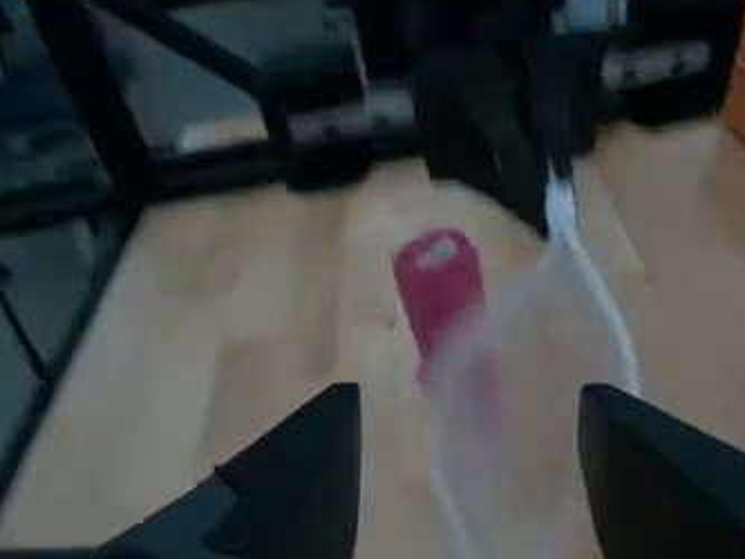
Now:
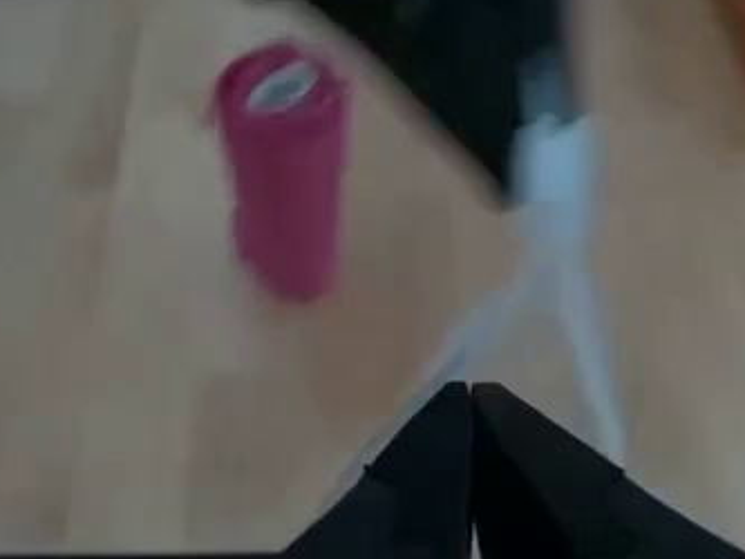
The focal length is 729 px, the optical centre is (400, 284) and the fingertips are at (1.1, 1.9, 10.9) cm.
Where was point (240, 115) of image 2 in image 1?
[415, 270]
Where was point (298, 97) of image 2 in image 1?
[447, 258]
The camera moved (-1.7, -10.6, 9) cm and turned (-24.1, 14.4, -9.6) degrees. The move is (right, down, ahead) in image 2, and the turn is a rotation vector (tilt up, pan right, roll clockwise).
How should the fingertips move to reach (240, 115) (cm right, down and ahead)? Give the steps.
In image 1: (415, 270)
Lens distortion: small
With the camera's turn undone = (415, 270) rotated by (24.1, -14.4, 9.6) degrees = (249, -78)
Disparity in y = -78 - 115 = -193 px
Pixels from centre = -78 - 284 = -362 px
Depth = (focal length × move down - pixels from centre × move ahead) / disparity = (729 × (-10.6) - (-362) × 9) / (-193) = (-7727.4 - (-3258)) / (-193) = -4469.4 / (-193) = 23.2 cm
Right of the camera = (x - centre x) × depth / focal length = (240 - 400) × 23.2 / 729 = -5.1 cm
Down from the camera = (y - centre y) × depth / focal length = (115 - 284) × 23.2 / 729 = -5.4 cm
From the fingertips = (right, down, depth) - fingertips = (-5.1, -5.4, 23.2) - (1.1, 1.9, 10.9) = (-6.2, -7.3, 12.3) cm
Between the fingers? no
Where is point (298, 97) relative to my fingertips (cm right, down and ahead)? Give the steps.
In image 1: (447, 258)
Lens distortion: small
With the camera's turn undone = (447, 258) rotated by (24.1, -14.4, 9.6) degrees = (288, -84)
Disparity in y = -84 - 97 = -181 px
Pixels from centre = -84 - 284 = -368 px
Depth = (focal length × move down - pixels from centre × move ahead) / disparity = (729 × (-10.6) - (-368) × 9) / (-181) = (-7727.4 - (-3312)) / (-181) = -4415.4 / (-181) = 24.4 cm
Right of the camera = (x - centre x) × depth / focal length = (298 - 400) × 24.4 / 729 = -3.4 cm
Down from the camera = (y - centre y) × depth / focal length = (97 - 284) × 24.4 / 729 = -6.3 cm
From the fingertips = (right, down, depth) - fingertips = (-3.4, -6.3, 24.4) - (1.1, 1.9, 10.9) = (-4.5, -8.2, 13.5) cm
Between the fingers? no
